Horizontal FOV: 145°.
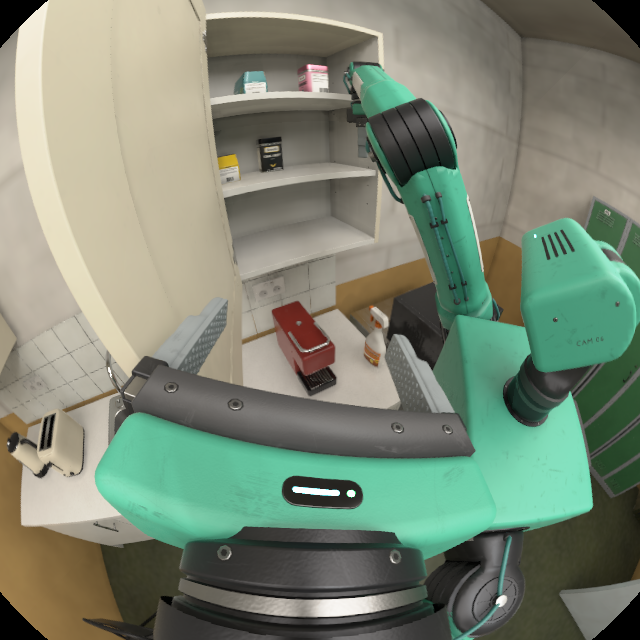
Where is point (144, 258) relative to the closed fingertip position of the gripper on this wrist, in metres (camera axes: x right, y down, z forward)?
(-0.110, -0.047, -0.028)

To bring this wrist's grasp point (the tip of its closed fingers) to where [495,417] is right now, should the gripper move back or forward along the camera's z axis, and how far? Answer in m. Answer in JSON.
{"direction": "forward", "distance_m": 0.068}

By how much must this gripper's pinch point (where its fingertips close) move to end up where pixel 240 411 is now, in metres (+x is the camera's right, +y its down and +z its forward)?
(-0.016, 0.019, -0.099)

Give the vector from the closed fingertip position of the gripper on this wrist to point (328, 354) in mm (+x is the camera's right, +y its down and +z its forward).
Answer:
(36, 114, 710)

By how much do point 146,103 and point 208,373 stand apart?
0.27 metres

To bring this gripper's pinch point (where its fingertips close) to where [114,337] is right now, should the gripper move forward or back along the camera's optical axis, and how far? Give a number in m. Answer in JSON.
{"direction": "back", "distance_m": 0.062}

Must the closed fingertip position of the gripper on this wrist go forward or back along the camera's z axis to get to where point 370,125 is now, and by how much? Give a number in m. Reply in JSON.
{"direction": "forward", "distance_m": 0.065}

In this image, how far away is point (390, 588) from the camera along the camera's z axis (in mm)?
27

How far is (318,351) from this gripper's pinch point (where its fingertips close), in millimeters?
694

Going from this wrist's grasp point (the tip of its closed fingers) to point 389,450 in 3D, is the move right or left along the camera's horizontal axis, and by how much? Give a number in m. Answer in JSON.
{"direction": "right", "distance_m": 0.026}

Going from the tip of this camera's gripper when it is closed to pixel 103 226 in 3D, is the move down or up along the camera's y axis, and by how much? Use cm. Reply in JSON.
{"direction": "up", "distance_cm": 5.4}

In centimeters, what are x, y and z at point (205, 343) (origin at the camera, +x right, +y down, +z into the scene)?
(-6.0, 1.2, 12.3)

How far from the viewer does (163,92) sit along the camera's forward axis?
0.464ft

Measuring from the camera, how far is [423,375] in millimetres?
127

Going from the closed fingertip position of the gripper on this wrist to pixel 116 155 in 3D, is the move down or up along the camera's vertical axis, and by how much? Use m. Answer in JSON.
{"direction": "up", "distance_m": 0.103}

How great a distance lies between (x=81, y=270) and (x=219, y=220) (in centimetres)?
41.3

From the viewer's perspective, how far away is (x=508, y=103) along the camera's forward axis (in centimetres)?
102.2

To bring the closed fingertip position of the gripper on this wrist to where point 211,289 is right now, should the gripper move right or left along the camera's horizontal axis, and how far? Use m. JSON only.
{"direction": "left", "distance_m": 0.143}

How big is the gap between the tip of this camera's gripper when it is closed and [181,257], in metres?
0.16
